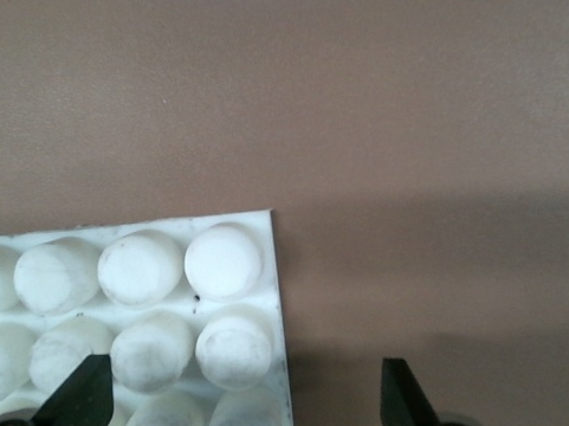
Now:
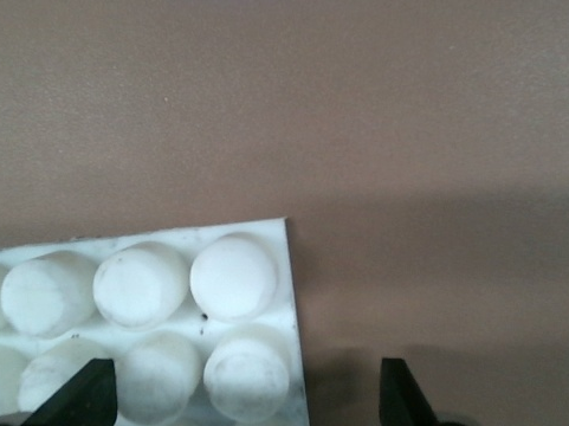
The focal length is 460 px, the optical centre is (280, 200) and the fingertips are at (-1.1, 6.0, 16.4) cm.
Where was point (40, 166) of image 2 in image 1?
[49, 160]
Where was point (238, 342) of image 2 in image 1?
[226, 319]
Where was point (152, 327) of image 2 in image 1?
[150, 305]
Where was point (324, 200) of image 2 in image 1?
[306, 195]
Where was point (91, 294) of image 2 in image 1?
[96, 275]
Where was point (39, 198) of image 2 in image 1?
[47, 189]
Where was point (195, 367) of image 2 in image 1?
[188, 342]
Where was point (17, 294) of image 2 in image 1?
[28, 274]
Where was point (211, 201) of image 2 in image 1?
[204, 194]
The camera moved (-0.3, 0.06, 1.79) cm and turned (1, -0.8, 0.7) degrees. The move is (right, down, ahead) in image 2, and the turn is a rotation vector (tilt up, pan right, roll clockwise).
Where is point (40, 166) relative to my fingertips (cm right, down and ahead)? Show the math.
In image 1: (49, 160)
Lens distortion: small
Without the rotation = (49, 160) rotated by (-1, 0.8, -0.7) degrees = (57, 171)
Disparity in x = 57 − 40 = 17 px
Pixels from centre = 57 − 280 = -223 px
Depth = (focal length × move right − pixels from centre × move ahead) / disparity = (460 × (-0.3) − (-223) × 1.79) / 17 = (-138 − (-399.17)) / 17 = 261.17 / 17 = 15.4 cm
Right of the camera = (x − centre x) × depth / focal length = (40 − 280) × 15.4 / 460 = -8.0 cm
Down from the camera = (y − centre y) × depth / focal length = (166 − 200) × 15.4 / 460 = -1.1 cm
Offset = (right, down, depth) − fingertips = (-8.0, -1.1, 15.4) − (-1.1, 6.0, 16.4) = (-6.9, -7.1, -1.0) cm
Between the fingers? no
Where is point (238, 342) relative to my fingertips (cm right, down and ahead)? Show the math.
In image 1: (226, 319)
Lens distortion: small
Without the rotation = (226, 319) rotated by (-1, 0.8, -0.7) degrees = (234, 328)
Disparity in y = 328 − 342 = -14 px
Pixels from centre = 328 − 200 = 128 px
Depth = (focal length × move down − pixels from centre × move ahead) / disparity = (460 × 0.06 − 128 × 1.79) / (-14) = (27.6 − 229.12) / (-14) = -201.52 / (-14) = 14.4 cm
Right of the camera = (x − centre x) × depth / focal length = (238 − 280) × 14.4 / 460 = -1.3 cm
Down from the camera = (y − centre y) × depth / focal length = (342 − 200) × 14.4 / 460 = 4.4 cm
Offset = (right, down, depth) − fingertips = (-1.3, 4.4, 14.4) − (-1.1, 6.0, 16.4) = (-0.2, -1.6, -2.0) cm
Between the fingers? maybe
